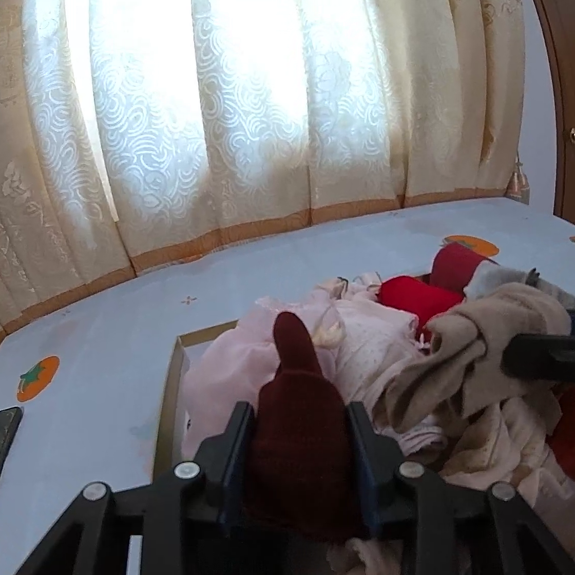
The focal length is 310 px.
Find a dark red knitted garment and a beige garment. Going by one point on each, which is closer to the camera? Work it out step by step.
Dark red knitted garment: at (299, 484), depth ≈ 8.3 cm
Beige garment: at (461, 371), depth ≈ 10.5 cm
Comparison: 8.3 < 10.5
Closer to the camera: dark red knitted garment
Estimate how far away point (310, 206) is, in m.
0.50
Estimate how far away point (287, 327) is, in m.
0.12
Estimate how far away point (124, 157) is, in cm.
34.8
